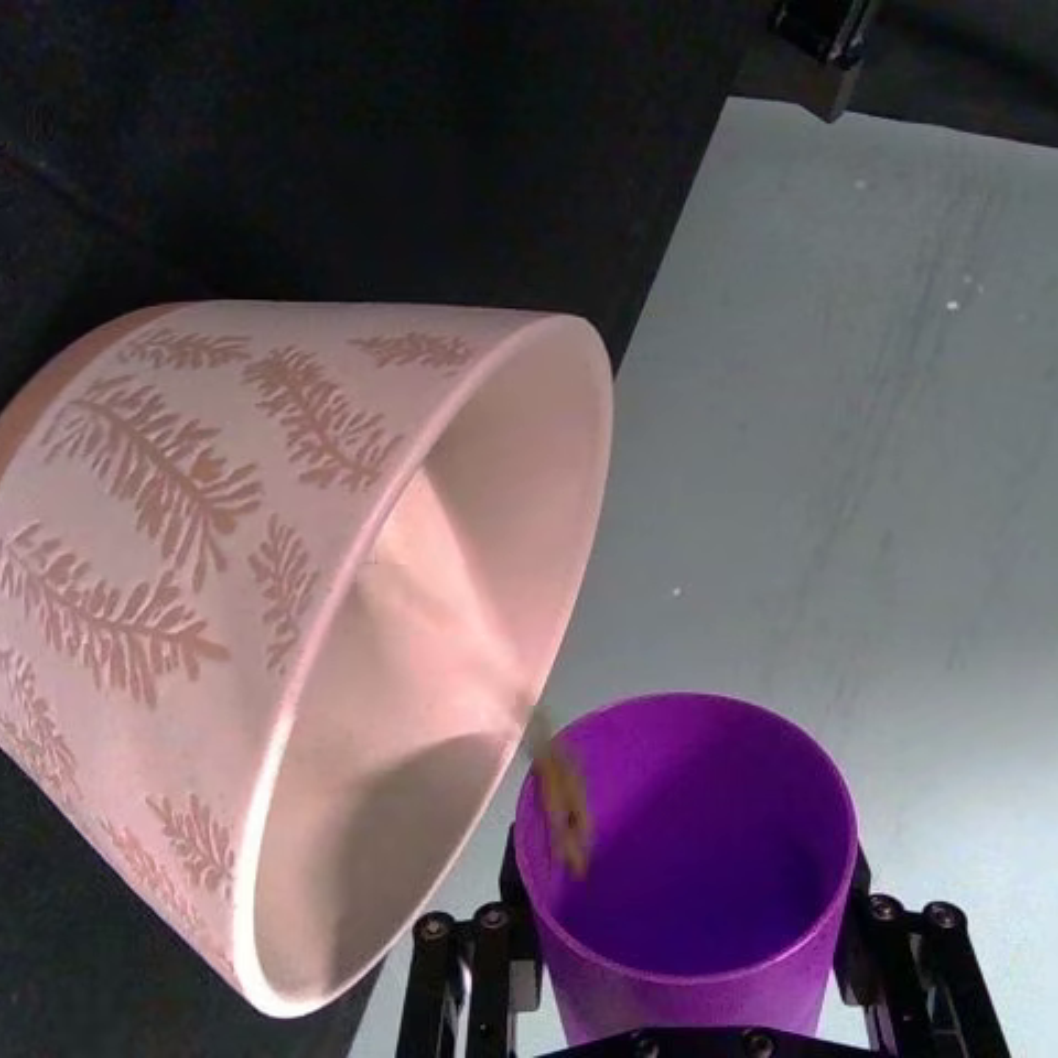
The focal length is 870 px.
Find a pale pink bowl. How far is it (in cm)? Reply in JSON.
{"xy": [265, 545], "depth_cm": 11.5}
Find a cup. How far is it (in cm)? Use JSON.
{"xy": [702, 915], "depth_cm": 16.5}
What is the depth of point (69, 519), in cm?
13.2
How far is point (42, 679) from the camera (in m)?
0.132
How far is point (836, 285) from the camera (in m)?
0.775
